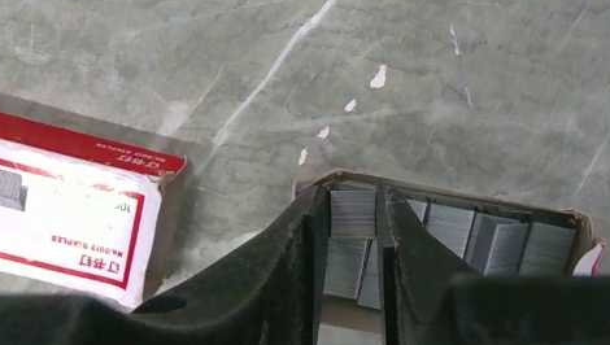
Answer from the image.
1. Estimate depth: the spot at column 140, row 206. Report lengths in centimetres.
14.9
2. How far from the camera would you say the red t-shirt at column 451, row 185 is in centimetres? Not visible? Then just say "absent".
absent
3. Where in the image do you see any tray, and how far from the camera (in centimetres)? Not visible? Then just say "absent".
column 462, row 196, 15.7 cm
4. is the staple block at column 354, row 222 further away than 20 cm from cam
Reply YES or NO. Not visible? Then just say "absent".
NO
